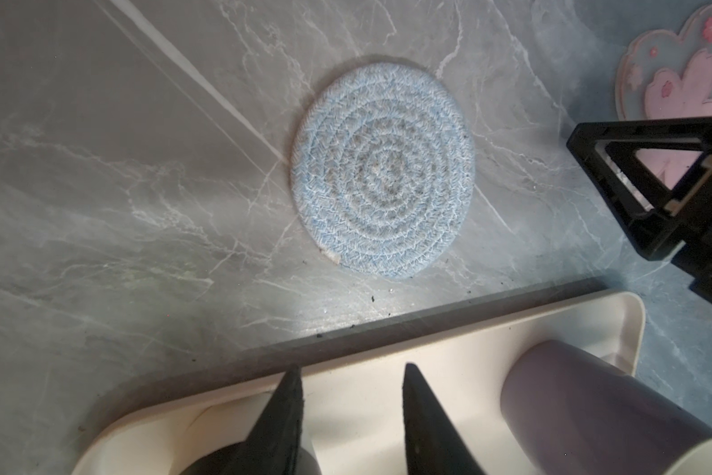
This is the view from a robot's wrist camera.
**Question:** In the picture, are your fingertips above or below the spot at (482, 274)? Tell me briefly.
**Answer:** In the picture, the fingertips are below the spot at (482, 274).

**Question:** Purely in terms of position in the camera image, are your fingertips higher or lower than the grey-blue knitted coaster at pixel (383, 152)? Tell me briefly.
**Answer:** The fingertips are lower in the camera image.

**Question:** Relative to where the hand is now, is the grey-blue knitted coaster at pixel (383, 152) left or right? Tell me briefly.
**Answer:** Right, that's it.

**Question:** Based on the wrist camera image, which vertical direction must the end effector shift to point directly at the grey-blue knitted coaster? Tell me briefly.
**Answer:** Should be up.

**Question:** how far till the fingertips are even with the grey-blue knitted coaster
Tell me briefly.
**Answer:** About 0.091 m along the axis.

